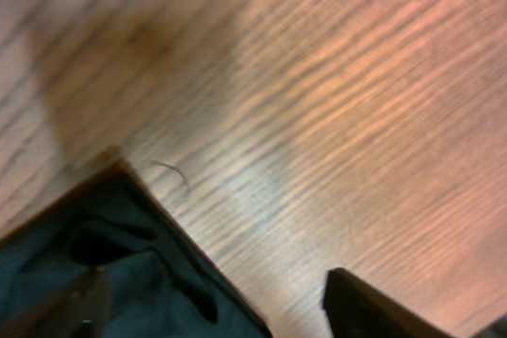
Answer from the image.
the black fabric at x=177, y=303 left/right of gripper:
left
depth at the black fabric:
19.7 cm
